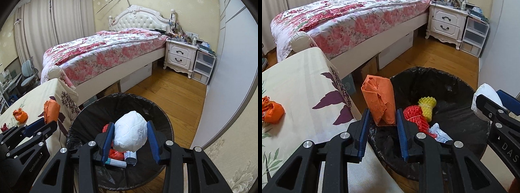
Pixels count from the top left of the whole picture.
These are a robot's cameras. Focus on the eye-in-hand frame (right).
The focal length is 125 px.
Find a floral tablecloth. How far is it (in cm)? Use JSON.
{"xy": [303, 82], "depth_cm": 19.6}
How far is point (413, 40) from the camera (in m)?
1.640
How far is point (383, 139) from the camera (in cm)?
19.7
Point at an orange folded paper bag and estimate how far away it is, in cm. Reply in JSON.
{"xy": [379, 102], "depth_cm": 11.3}
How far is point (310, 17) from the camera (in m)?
0.563
